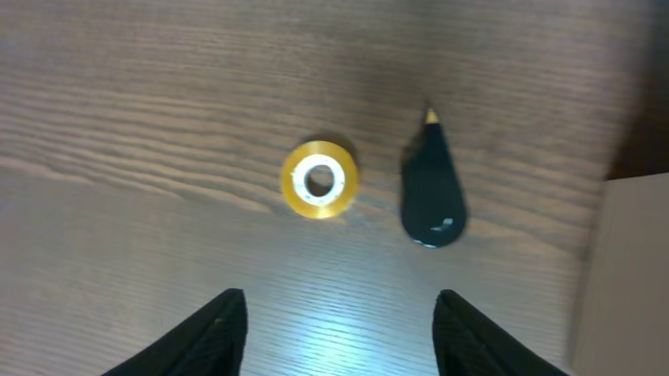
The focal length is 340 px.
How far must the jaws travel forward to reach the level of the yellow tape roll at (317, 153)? Approximately 15.7 cm.
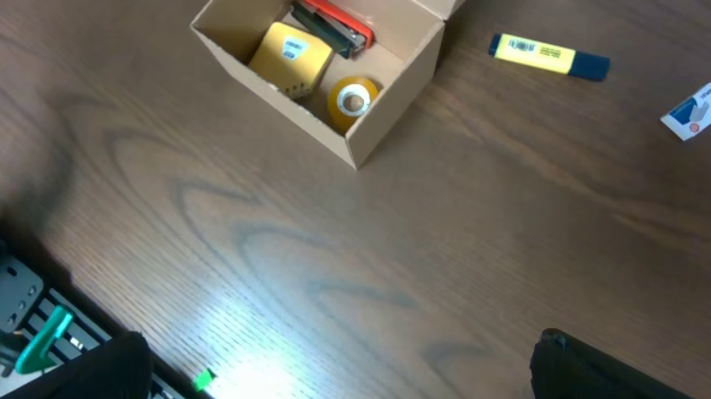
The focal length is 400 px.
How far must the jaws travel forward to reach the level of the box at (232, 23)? Approximately 37.9 cm.
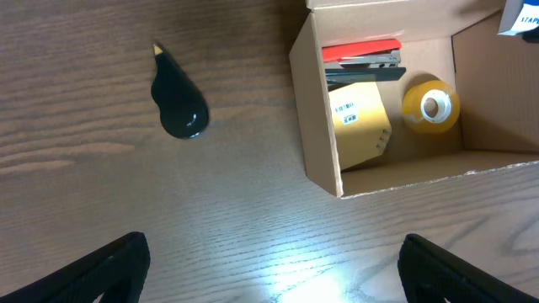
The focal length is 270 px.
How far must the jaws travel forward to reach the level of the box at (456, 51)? Approximately 24.9 cm.
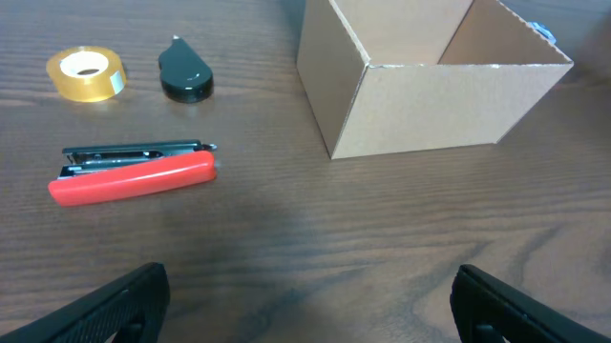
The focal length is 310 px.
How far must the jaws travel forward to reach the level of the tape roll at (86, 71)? Approximately 20.8 cm.
